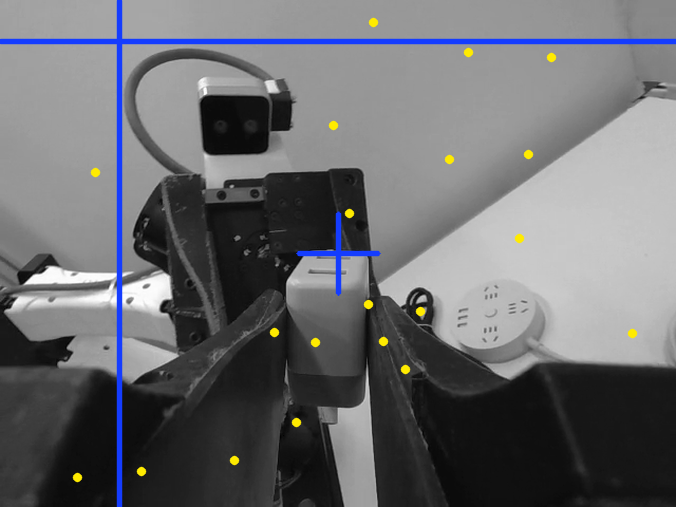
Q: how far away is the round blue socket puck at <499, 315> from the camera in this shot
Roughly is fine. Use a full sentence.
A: The round blue socket puck at <499, 315> has a depth from the camera of 20 inches.
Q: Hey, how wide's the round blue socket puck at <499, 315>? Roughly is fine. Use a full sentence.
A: To grasp the round blue socket puck at <499, 315>, the gripper must open about 4 inches.
